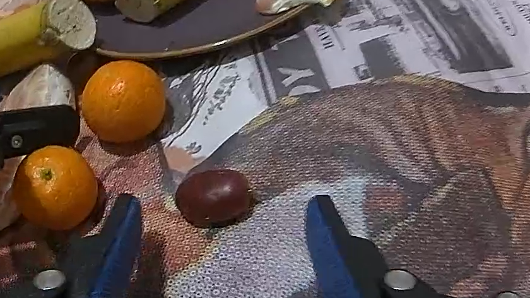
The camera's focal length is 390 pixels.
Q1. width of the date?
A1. Around 0.028 m

